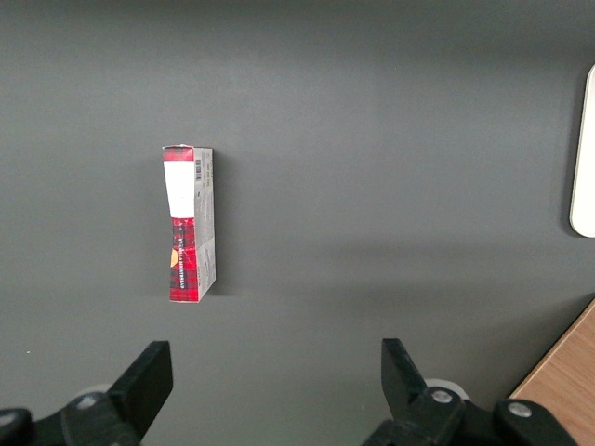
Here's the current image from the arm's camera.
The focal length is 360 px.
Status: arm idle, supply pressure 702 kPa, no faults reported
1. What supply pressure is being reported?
702 kPa
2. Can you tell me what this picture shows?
A narrow red plaid and white box rests on a plain grey surface, with two black gripper fingers at the bottom, a white object at the right edge and a wood-patterned corner at the lower right.
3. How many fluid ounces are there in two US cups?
16 fluid ounces
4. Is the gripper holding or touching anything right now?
No, nothing
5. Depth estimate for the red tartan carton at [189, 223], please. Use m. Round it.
Roughly 0.45 metres.
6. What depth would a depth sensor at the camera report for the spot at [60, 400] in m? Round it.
Roughly 0.65 metres.
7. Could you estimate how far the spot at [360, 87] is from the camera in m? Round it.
Roughly 0.50 metres.
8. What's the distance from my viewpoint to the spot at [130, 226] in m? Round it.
Roughly 0.54 metres.
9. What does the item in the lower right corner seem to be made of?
It seems to be made of wood or a wood-look material.
